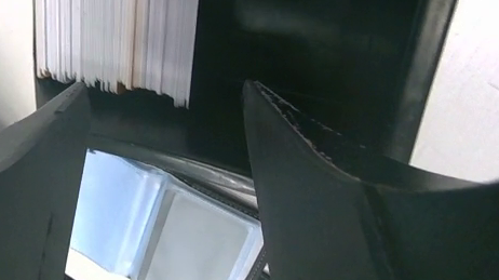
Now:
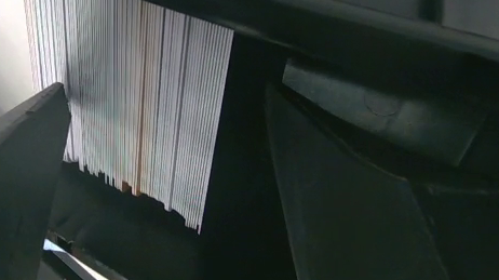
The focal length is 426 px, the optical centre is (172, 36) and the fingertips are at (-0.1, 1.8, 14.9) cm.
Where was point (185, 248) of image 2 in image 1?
[175, 128]
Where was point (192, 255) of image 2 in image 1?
[182, 132]
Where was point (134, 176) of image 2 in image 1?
[128, 73]
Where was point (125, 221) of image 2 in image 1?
[121, 122]
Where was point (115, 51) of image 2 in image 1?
out of view
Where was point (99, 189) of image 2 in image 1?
[96, 96]
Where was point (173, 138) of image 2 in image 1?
[162, 18]
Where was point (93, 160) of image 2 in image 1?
[90, 71]
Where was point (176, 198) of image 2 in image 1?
[166, 79]
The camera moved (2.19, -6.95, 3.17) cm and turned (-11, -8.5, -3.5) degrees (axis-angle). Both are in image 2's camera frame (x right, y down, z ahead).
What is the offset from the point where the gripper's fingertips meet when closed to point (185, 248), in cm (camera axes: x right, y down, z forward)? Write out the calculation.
Same point in image 1: (175, 128)
Lens distortion: small
Without the rotation = (175, 128) rotated by (11, 8.5, 3.5) degrees = (235, 47)
Disparity in y = 47 - 248 = -201 px
Pixels from centre = 47 - 36 = 11 px
Depth = (focal length * move down - pixels from centre * move ahead) / disparity = (426 * (-6.95) - 11 * 3.17) / (-201) = (-2960.7 - 34.87) / (-201) = -2995.57 / (-201) = 14.9 cm
Right of the camera = (x - centre x) * depth / focal length = (185 - 172) * 14.9 / 426 = 0.5 cm
Down from the camera = (y - centre y) * depth / focal length = (248 - 36) * 14.9 / 426 = 7.4 cm
Offset = (right, down, depth) - fingertips = (0.5, 7.4, 14.9) - (-0.1, 1.8, 14.9) = (0.6, 5.6, 0.0) cm
Is that point where the fingertips would close? no
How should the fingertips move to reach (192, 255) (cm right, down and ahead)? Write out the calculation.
Same point in image 1: (182, 132)
Lens distortion: small
Without the rotation = (182, 132) rotated by (11, 8.5, 3.5) degrees = (242, 52)
Disparity in y = 52 - 255 = -203 px
Pixels from centre = 52 - 36 = 16 px
Depth = (focal length * move down - pixels from centre * move ahead) / disparity = (426 * (-6.95) - 16 * 3.17) / (-203) = (-2960.7 - 50.72) / (-203) = -3011.42 / (-203) = 14.8 cm
Right of the camera = (x - centre x) * depth / focal length = (192 - 172) * 14.8 / 426 = 0.7 cm
Down from the camera = (y - centre y) * depth / focal length = (255 - 36) * 14.8 / 426 = 7.6 cm
Offset = (right, down, depth) - fingertips = (0.7, 7.6, 14.8) - (-0.1, 1.8, 14.9) = (0.8, 5.8, -0.1) cm
Is that point where the fingertips would close? no
